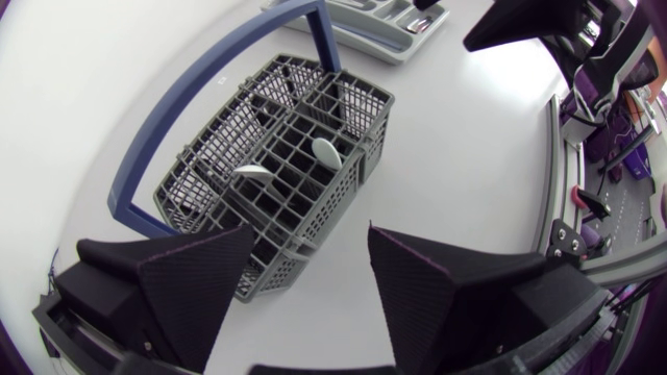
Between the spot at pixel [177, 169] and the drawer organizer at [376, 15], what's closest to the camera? The spot at pixel [177, 169].
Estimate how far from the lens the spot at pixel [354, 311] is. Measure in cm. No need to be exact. 24 cm from the camera.
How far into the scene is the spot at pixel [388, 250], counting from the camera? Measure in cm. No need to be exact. The depth is 8 cm.
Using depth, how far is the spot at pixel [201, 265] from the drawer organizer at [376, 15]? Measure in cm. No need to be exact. The distance is about 51 cm.
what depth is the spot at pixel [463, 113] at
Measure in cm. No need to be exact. Looks like 32 cm.
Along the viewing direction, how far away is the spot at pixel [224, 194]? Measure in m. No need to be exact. It's 0.18 m away.
